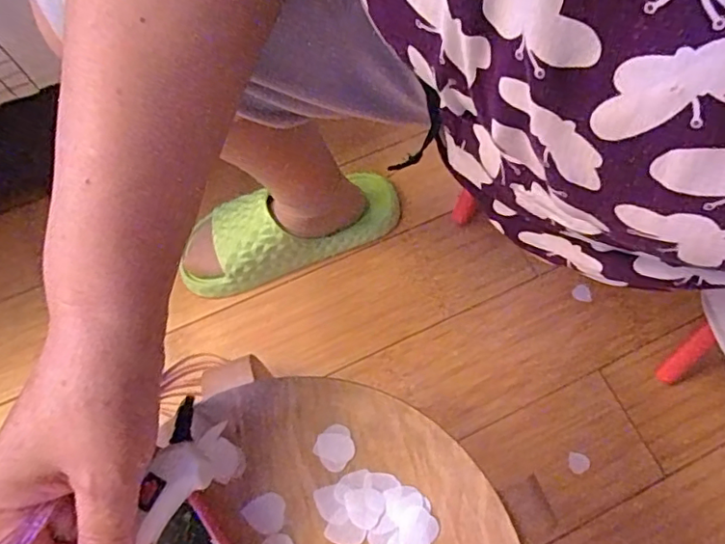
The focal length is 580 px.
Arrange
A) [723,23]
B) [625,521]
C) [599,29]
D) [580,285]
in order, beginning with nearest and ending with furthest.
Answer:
[723,23], [599,29], [625,521], [580,285]

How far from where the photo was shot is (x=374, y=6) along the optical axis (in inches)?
10.00

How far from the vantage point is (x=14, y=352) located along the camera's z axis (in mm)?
716

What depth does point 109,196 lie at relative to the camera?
258 millimetres

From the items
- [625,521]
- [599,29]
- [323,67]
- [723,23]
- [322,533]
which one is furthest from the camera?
[625,521]

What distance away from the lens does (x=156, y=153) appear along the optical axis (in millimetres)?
269

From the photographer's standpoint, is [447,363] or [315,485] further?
[447,363]

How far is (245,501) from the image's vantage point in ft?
1.086

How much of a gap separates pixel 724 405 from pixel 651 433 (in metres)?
0.081

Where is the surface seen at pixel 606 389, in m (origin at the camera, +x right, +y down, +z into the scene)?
(0.273, 0.130, 0.639)

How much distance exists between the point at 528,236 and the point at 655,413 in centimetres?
37.9

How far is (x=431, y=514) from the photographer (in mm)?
323

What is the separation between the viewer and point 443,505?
326 mm

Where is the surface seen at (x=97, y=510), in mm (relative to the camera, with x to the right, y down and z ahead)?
(-107, 97, 249)

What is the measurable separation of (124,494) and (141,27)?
0.651 ft

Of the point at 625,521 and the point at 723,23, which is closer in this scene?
the point at 723,23

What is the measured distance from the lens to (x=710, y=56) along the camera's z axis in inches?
6.05

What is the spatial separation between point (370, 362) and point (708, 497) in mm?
371

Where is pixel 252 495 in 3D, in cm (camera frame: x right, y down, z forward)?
(-6.1, 12.4, 33.3)

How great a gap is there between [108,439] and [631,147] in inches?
9.03

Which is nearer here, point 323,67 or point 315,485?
point 315,485

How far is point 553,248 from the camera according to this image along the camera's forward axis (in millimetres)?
353

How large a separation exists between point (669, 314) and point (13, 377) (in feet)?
2.504
